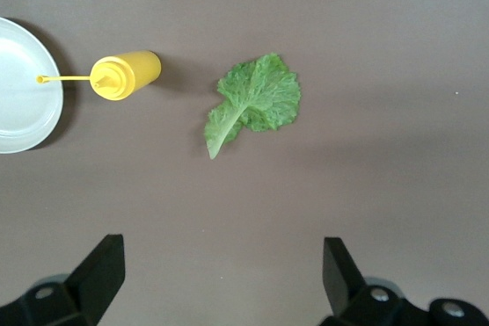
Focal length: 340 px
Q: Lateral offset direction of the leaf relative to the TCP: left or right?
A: The answer is right.
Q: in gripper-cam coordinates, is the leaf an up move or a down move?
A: I'd say up.
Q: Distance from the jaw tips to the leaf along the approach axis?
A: 34.1 centimetres forward.
